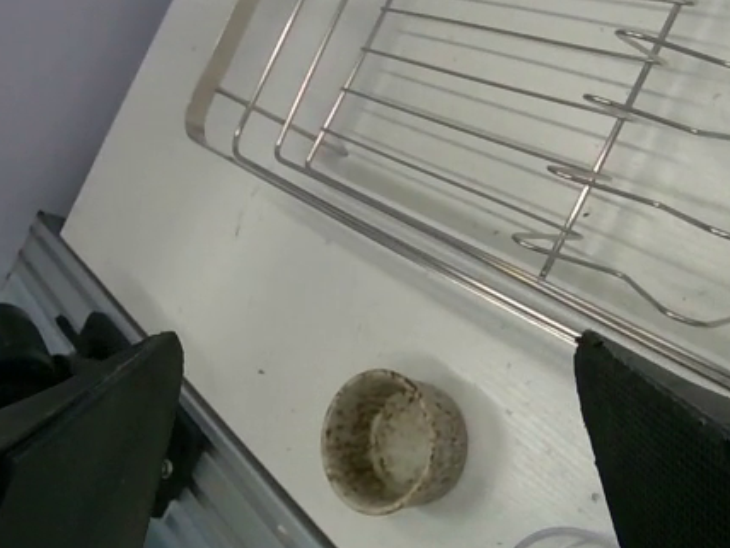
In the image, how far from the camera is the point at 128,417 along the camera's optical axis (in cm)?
11.9

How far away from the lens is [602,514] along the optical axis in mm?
305

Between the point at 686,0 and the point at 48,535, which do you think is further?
the point at 686,0

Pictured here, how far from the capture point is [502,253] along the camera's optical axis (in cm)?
36.7

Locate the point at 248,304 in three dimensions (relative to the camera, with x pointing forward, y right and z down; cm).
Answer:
(48.9, -8.4, 2.2)

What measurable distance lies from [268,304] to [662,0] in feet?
1.010

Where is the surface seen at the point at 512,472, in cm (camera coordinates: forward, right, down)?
(33.6, 7.4, 9.8)

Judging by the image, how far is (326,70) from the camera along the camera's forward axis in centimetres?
49.2

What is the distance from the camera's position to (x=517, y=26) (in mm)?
392

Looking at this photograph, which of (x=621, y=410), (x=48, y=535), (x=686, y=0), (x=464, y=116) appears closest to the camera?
(x=48, y=535)

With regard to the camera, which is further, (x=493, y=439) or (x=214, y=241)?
(x=214, y=241)

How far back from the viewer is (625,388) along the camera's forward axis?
4.70 inches

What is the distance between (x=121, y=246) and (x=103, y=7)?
0.250 metres

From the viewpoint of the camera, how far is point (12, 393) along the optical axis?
42.9cm

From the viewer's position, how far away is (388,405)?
1.256ft

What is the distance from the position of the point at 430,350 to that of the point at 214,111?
12.29 inches

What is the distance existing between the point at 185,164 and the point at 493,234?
318 mm

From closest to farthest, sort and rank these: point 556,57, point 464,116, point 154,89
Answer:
point 556,57
point 464,116
point 154,89

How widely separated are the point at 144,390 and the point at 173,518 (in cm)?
40.0

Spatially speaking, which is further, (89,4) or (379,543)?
(89,4)

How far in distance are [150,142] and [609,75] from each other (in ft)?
1.422

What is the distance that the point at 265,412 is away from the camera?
454 millimetres

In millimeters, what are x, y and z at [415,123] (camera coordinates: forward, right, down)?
(426, 32, -96)
